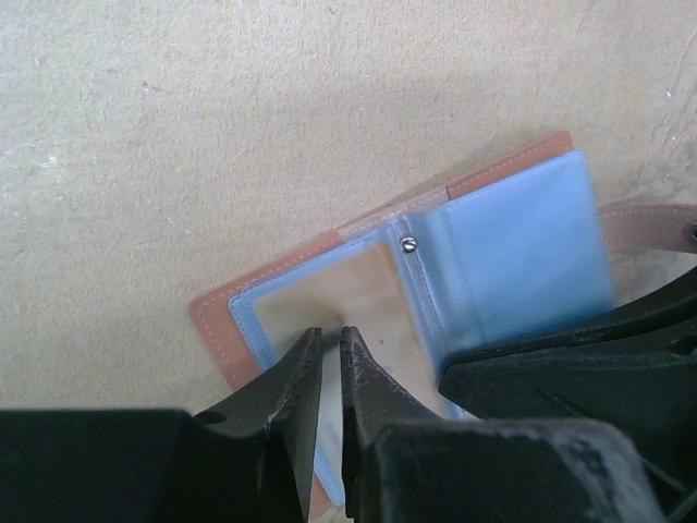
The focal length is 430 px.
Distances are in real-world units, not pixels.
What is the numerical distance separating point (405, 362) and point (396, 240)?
1.96 inches

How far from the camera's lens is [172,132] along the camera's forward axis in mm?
130

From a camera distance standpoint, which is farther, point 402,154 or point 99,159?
point 402,154

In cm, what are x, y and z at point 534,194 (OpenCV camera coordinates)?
(6.7, -2.6, 15.8)

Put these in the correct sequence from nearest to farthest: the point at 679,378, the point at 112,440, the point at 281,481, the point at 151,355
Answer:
the point at 112,440
the point at 281,481
the point at 679,378
the point at 151,355

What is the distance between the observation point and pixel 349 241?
0.507 feet

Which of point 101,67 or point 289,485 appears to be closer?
point 289,485

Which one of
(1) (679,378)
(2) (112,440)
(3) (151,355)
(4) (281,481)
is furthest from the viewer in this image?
(3) (151,355)

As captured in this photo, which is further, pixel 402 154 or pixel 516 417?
pixel 402 154

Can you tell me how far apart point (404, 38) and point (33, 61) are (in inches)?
4.41

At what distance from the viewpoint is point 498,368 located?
152mm

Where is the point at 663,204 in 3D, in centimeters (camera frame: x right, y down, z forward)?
(14.1, -2.8, 19.1)

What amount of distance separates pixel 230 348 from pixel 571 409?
118mm

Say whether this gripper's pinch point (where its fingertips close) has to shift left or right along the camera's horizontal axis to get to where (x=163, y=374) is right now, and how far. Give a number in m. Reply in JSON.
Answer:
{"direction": "left", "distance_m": 0.058}

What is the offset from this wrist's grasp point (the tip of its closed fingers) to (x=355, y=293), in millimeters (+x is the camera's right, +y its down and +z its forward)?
(9, -14, 10)

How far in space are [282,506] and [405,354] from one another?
111 millimetres

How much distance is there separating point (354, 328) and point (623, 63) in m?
0.156

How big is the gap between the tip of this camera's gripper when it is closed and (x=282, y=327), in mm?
19

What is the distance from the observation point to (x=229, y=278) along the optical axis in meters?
0.145

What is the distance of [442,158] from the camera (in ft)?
0.522

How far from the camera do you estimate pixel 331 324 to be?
158 mm

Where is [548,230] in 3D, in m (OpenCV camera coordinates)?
(0.074, -0.013, 0.161)

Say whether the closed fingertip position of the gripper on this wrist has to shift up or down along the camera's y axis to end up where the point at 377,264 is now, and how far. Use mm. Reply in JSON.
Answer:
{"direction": "up", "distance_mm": 25}

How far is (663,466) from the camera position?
125mm

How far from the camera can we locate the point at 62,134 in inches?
4.78

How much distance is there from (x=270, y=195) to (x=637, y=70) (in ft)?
0.534

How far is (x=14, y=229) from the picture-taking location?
0.123 metres
